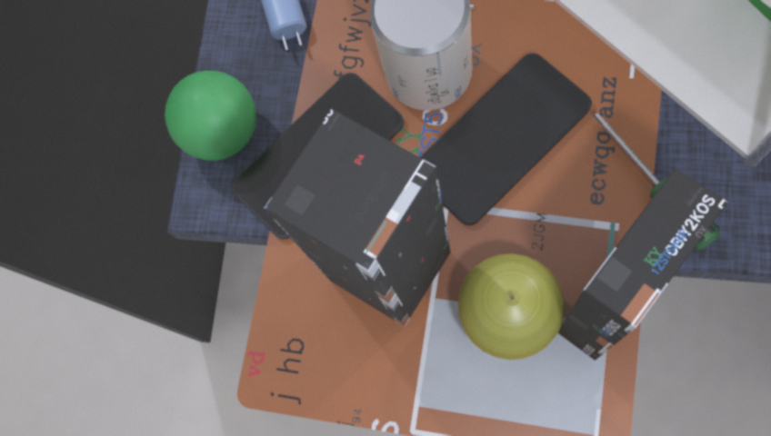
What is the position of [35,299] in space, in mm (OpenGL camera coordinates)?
(-686, -159, -1637)

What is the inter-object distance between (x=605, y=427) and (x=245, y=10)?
0.468 m

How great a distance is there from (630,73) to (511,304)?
0.242 m

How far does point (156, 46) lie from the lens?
1.245 m

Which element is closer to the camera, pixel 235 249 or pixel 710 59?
pixel 710 59

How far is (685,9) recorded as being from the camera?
0.698 metres

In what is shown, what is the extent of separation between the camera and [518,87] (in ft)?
2.279

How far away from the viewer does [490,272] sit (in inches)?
23.55

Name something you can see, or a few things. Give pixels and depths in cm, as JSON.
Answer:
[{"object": "ball", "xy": [210, 115], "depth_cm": 65.3}]

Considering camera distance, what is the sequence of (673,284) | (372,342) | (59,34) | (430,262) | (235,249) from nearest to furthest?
(430,262) < (372,342) < (59,34) < (673,284) < (235,249)

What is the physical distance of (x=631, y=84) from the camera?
69.3 cm

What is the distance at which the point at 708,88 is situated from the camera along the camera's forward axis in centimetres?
67.7

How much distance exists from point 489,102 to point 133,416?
112.3 centimetres

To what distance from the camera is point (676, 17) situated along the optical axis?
697 mm

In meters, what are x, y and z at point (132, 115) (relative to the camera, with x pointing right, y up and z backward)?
(-0.357, 0.144, -1.179)

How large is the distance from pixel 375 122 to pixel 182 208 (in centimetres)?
17.9

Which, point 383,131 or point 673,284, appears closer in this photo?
point 383,131

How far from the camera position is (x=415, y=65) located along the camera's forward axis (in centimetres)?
62.2
